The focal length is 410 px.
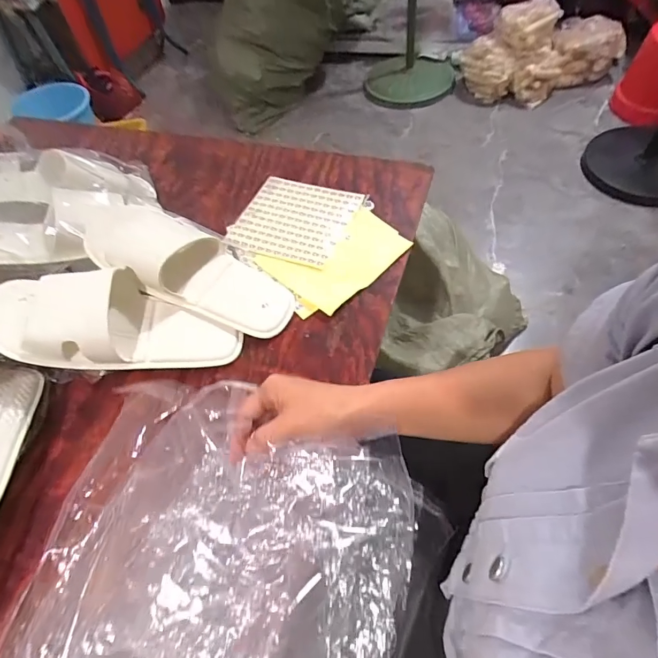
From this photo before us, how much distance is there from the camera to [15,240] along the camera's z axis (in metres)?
0.518

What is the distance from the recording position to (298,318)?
53.8cm

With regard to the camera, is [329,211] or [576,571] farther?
[329,211]

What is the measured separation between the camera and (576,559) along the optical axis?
0.685 ft

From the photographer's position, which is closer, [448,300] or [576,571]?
[576,571]

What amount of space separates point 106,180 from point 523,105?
193.8 centimetres

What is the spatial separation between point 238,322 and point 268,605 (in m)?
0.303

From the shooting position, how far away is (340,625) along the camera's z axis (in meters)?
0.363

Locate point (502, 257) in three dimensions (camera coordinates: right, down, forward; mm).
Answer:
(626, -260, 1490)

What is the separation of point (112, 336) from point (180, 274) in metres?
0.110

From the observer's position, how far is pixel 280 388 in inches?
15.51

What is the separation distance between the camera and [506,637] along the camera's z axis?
226 mm

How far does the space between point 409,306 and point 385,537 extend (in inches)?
29.15

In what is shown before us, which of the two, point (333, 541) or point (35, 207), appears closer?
point (333, 541)

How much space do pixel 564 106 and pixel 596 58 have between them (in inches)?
9.19

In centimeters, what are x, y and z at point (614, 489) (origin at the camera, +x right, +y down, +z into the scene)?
(14.3, 8.0, 20.6)

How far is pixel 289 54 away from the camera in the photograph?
5.963 feet

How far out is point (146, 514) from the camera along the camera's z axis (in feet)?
1.242

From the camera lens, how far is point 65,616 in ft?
1.103

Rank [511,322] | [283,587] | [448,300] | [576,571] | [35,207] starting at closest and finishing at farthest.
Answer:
[576,571], [283,587], [35,207], [448,300], [511,322]

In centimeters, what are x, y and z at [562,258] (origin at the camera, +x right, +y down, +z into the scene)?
(83.0, -25.2, 146.9)

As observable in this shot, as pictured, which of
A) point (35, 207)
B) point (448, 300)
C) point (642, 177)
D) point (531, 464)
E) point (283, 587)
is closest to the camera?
point (531, 464)

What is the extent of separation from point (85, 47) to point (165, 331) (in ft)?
7.744
